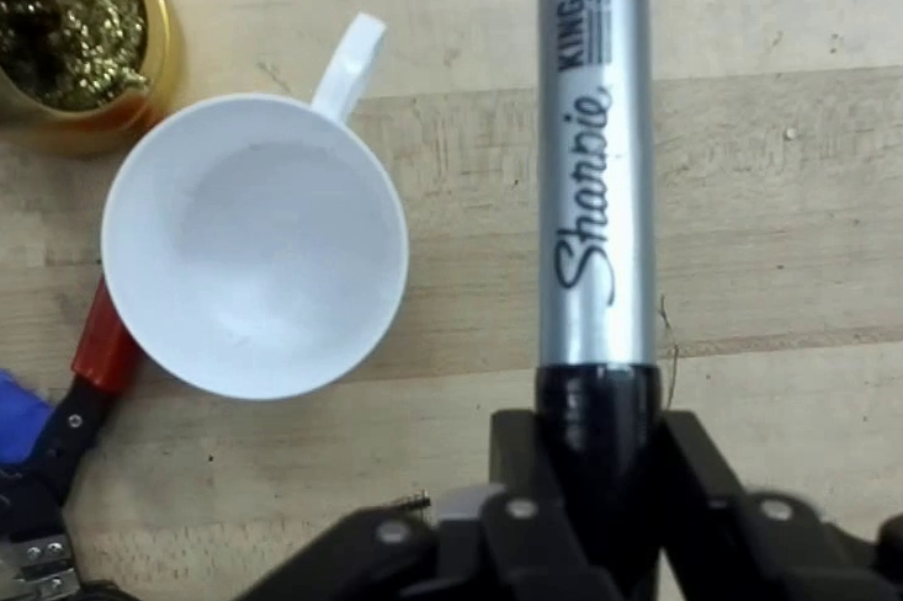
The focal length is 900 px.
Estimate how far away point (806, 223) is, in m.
0.306
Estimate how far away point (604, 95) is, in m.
0.157
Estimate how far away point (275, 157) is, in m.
0.281
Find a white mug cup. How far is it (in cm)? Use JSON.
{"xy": [251, 219], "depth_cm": 28.5}
